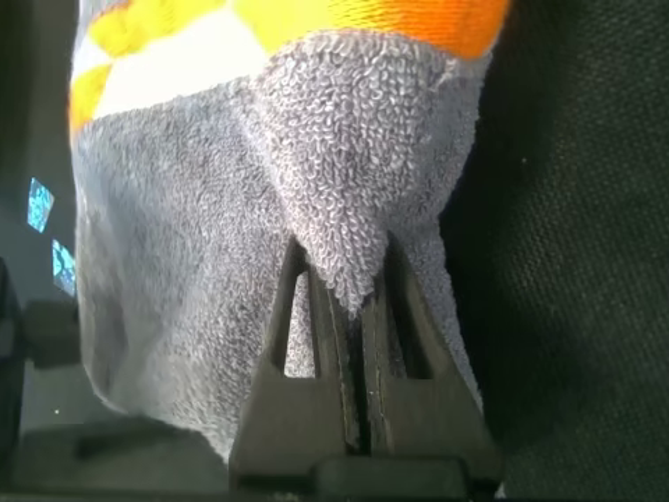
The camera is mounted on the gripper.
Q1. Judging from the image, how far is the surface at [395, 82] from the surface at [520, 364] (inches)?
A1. 3.7 in

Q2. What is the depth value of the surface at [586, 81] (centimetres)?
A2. Estimated at 12.4 cm.

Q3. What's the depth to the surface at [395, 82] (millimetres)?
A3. 103 mm, roughly.

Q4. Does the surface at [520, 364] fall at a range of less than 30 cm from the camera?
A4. Yes.

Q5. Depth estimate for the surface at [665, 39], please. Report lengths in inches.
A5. Close to 4.6 in.

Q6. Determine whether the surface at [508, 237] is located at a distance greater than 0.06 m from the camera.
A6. Yes.

